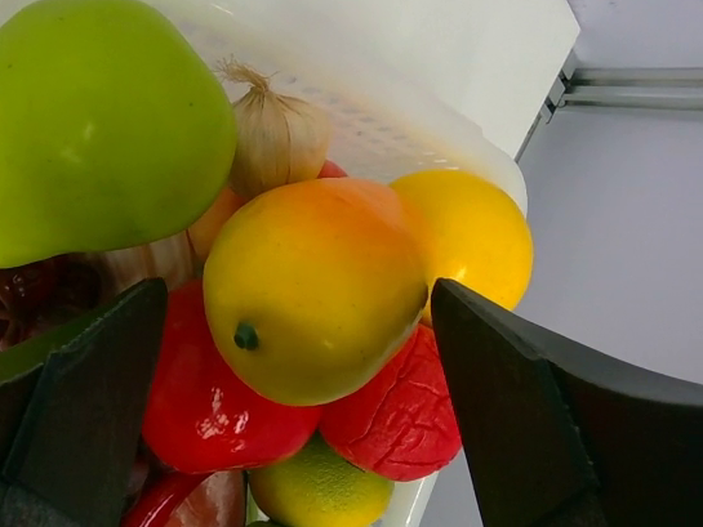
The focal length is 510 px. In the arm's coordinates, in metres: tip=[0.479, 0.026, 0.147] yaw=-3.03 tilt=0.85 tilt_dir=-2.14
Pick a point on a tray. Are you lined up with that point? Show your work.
Tray: at (271, 25)
Going straight down, the gripper lands at: (295, 288)
Gap right in the picture ≈ 0.012 m, after correcting for the viewing angle (in raw pixels, the point is left of the landing spot)
Gap up in the picture ≈ 0.077 m
Picture right, in the arm's axes = (cos(yaw), sin(yaw)) = (cos(-3.03), sin(-3.03)) = (-0.994, -0.111)
Picture up, in the arm's axes = (-sin(yaw), cos(yaw)) = (0.111, -0.994)
Move = gap right · picture right + gap up · picture up = 0.012 · (-0.994, -0.111) + 0.077 · (0.111, -0.994) = (-0.003, -0.078) m
Target = tip + move = (0.479, 0.026) + (-0.003, -0.078) = (0.476, -0.052) m
Length of the move = √((-0.003)² + (-0.078)²) = 0.078 m
Lined up (within 0.02 m)? 0.078 ≥ 0.02, so no
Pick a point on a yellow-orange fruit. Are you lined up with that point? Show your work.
Yellow-orange fruit: at (310, 284)
Going straight down, the gripper lands at: (295, 288)
Gap right in the picture ≈ -0.010 m, after correcting for the viewing angle (in raw pixels, the point is right of the landing spot)
Gap up in the picture ≈ 0.010 m
Picture right, in the arm's axes = (cos(yaw), sin(yaw)) = (cos(-3.03), sin(-3.03)) = (-0.994, -0.111)
Picture up, in the arm's axes = (-sin(yaw), cos(yaw)) = (0.111, -0.994)
Move = gap right · picture right + gap up · picture up = -0.010 · (-0.994, -0.111) + 0.010 · (0.111, -0.994) = (0.011, -0.009) m
Target = tip + move = (0.479, 0.026) + (0.011, -0.009) = (0.490, 0.017) m
Length of the move = √(0.011² + (-0.009)²) = 0.014 m
Lined up (within 0.02 m)? 0.014 < 0.02, so yes
